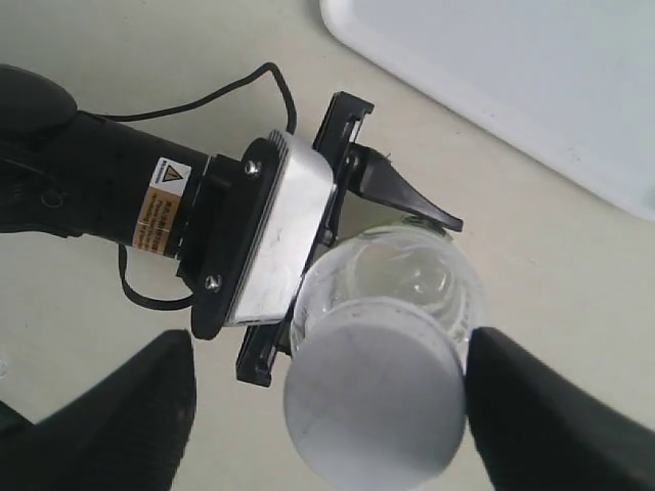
From the viewpoint of this photo, point [203, 74] is 35.8 cm away.
From the viewpoint of this photo, point [200, 374] is 38.1 cm away.
From the viewpoint of this photo, point [500, 43] is 31.3 cm away.
From the viewpoint of this photo, point [144, 232] is 23.7 cm away.
From the viewpoint of this photo, point [32, 421] is 42.4 cm away.
From the viewpoint of this photo, point [67, 145] is 22.1 cm away.
In camera coordinates, point [582, 377] has a depth of 32.1 cm.
The actual distance between point [67, 145] and point [203, 74] is close to 15.7 cm.
